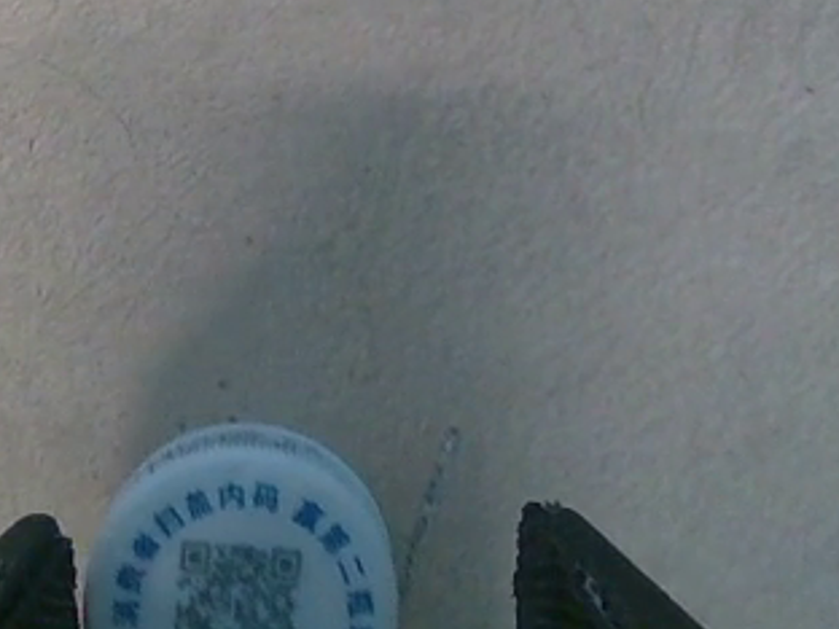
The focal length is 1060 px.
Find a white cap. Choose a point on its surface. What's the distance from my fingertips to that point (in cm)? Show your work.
Where the fingertips would meet: pixel (299, 568), depth ≈ 9.6 cm
White cap: pixel (243, 571), depth ≈ 9.6 cm
Forward = object depth − fingertip depth = 9.6 − 9.6 = 0.0 cm
Right of the fingertips ≈ -0.5 cm
Down from the fingertips ≈ 0.1 cm
Distance = √(forward² + right² + down²) = √(0.0² + (-0.5)² + 0.1²) = 0.5 cm
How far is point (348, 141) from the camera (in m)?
0.112
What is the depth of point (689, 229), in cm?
11.1
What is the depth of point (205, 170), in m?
0.112
